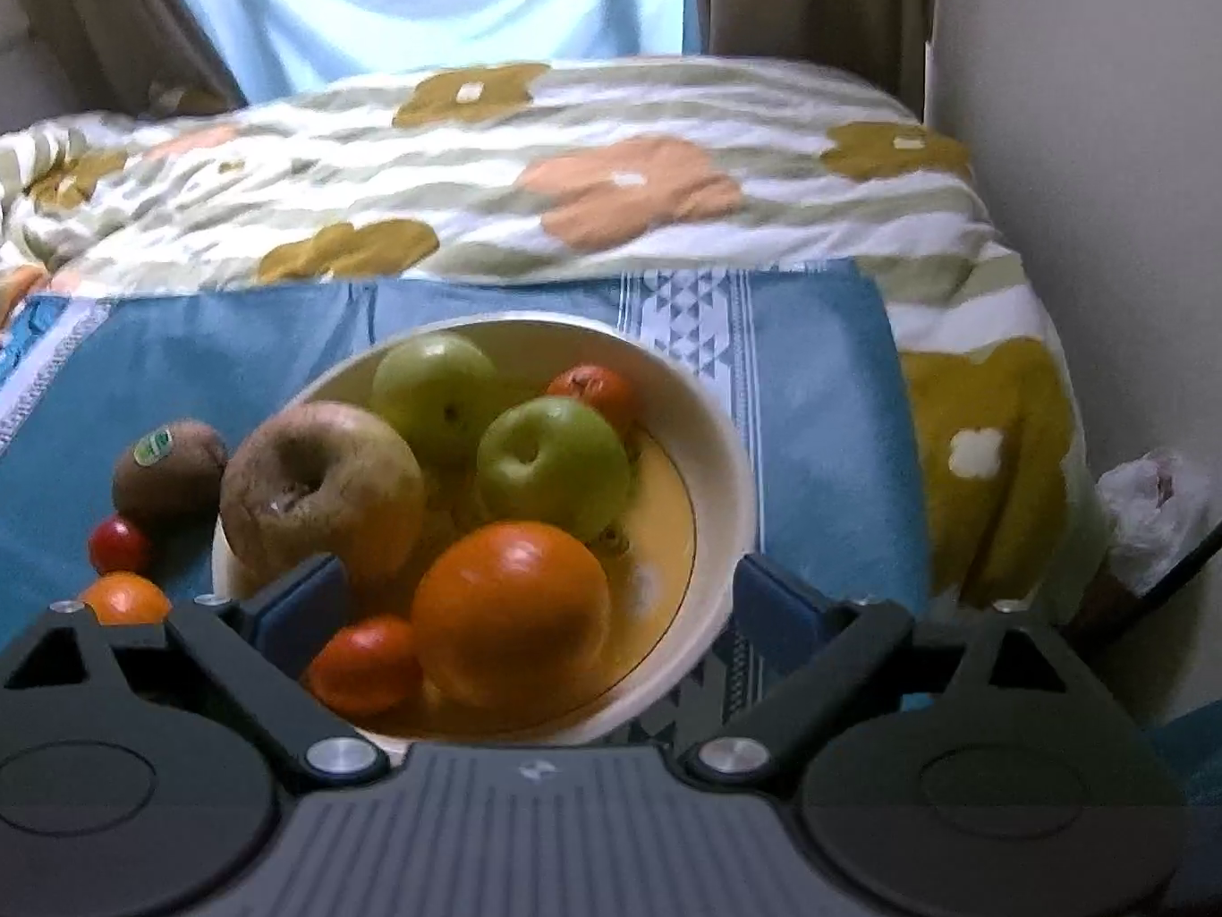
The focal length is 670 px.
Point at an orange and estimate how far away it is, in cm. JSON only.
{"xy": [513, 607], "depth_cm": 17.6}
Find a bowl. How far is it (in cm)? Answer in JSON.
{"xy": [528, 344], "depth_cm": 30.2}
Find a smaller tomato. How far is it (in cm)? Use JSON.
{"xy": [115, 542], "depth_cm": 25.4}
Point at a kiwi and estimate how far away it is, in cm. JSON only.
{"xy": [165, 473], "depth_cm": 26.8}
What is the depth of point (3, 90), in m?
1.142
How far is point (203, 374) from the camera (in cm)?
36.7
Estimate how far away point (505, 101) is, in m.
1.071
